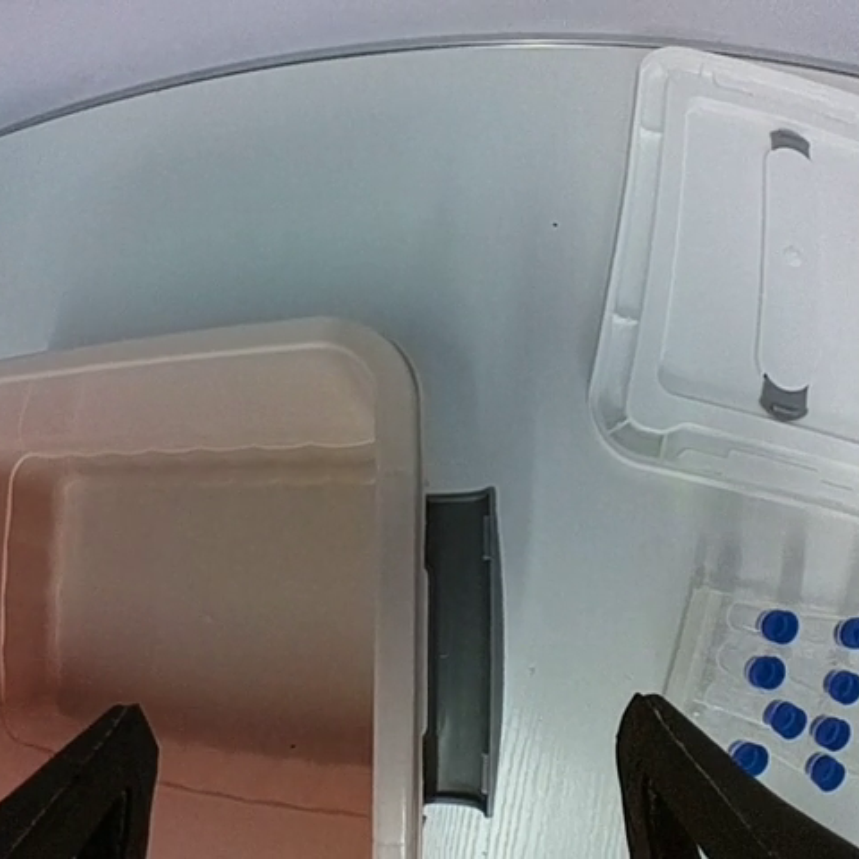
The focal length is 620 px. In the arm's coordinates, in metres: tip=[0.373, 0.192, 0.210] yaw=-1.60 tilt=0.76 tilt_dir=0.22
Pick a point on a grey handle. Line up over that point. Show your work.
Grey handle: pixel (457, 645)
Where the gripper would land: (444, 679)
Offset right in the image ≈ 0.004 m
Offset up in the image ≈ 0.010 m
Image right, in the arm's axes = (cos(yaw), sin(yaw)) = (cos(-1.60), sin(-1.60)) = (-0.029, -1.000)
Image up, in the arm's axes = (-sin(yaw), cos(yaw)) = (1.000, -0.029)
Move = offset right × image right + offset up × image up = 0.004 × (-0.029, -1.000) + 0.010 × (1.000, -0.029) = (0.010, -0.004) m
Goal = tip + move = (0.373, 0.192) + (0.010, -0.004) = (0.383, 0.188) m
Length of the move = √(0.010² + (-0.004)²) = 0.011 m
Lined up before moving (within 0.02 m)? 0.011 < 0.02, so yes
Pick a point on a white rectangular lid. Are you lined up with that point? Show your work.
White rectangular lid: pixel (756, 269)
Where the gripper would land: (444, 679)
Offset right in the image ≈ 0.174 m
Offset up in the image ≈ 0.191 m
Image right, in the arm's axes = (cos(yaw), sin(yaw)) = (cos(-1.60), sin(-1.60)) = (-0.029, -1.000)
Image up, in the arm's axes = (-sin(yaw), cos(yaw)) = (1.000, -0.029)
Move = offset right × image right + offset up × image up = 0.174 × (-0.029, -1.000) + 0.191 × (1.000, -0.029) = (0.186, -0.180) m
Goal = tip + move = (0.373, 0.192) + (0.186, -0.180) = (0.559, 0.012) m
Length of the move = √(0.186² + (-0.180)²) = 0.259 m
Lined up (within 0.02 m)? 0.259 ≥ 0.02, so no
